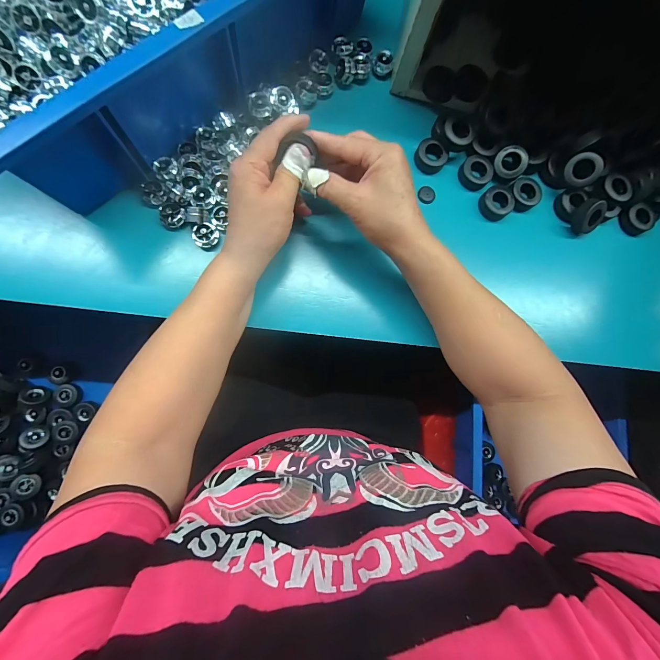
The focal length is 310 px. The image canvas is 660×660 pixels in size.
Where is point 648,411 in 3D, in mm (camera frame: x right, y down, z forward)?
(595, 153, 573)

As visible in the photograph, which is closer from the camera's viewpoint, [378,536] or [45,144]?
[378,536]

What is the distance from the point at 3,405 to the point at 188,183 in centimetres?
48.2

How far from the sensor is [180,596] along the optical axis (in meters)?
0.161

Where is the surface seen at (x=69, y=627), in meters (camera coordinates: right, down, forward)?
(-0.129, 0.147, 0.151)

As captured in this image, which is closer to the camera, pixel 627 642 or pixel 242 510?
pixel 627 642

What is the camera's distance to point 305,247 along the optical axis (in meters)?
0.381

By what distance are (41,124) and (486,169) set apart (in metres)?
0.422

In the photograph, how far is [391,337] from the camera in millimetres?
334

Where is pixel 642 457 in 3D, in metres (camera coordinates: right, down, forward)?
(0.626, 0.256, 0.614)

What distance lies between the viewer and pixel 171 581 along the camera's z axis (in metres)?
0.167

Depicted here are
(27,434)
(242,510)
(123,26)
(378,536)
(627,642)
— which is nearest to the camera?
(627,642)

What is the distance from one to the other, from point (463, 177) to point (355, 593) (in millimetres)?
417

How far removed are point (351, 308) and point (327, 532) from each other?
0.682ft

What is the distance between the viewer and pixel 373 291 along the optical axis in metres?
0.338

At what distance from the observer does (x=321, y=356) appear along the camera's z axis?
579mm

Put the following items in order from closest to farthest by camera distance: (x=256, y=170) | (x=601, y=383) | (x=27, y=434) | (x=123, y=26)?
(x=256, y=170) → (x=123, y=26) → (x=27, y=434) → (x=601, y=383)

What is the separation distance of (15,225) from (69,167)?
114 mm

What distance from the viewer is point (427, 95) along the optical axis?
1.237 feet

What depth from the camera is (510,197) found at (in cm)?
36.9

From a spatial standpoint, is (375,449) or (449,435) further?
(449,435)

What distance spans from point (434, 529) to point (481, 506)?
44 millimetres

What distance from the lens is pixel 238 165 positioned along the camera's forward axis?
25.6 centimetres
